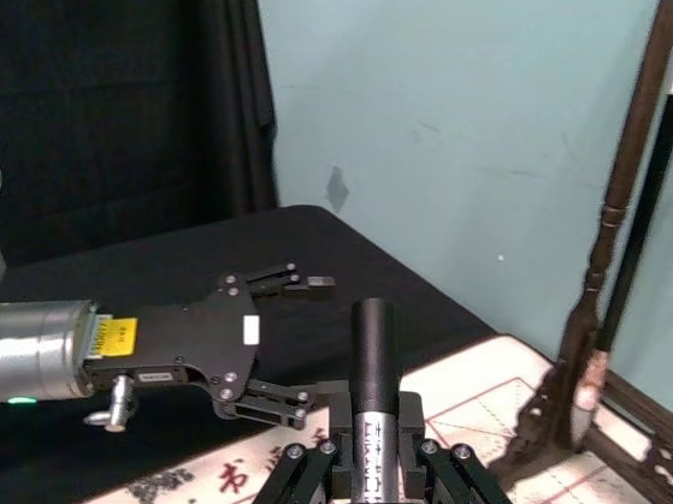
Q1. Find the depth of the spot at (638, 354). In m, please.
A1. 0.355 metres.

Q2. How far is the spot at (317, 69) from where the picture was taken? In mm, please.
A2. 699 millimetres.

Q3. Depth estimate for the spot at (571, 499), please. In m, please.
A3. 0.312 metres.

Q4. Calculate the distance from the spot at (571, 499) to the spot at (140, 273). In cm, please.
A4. 53.9 centimetres.

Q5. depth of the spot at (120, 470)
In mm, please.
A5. 351 millimetres.

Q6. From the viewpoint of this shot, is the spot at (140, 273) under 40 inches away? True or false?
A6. True.

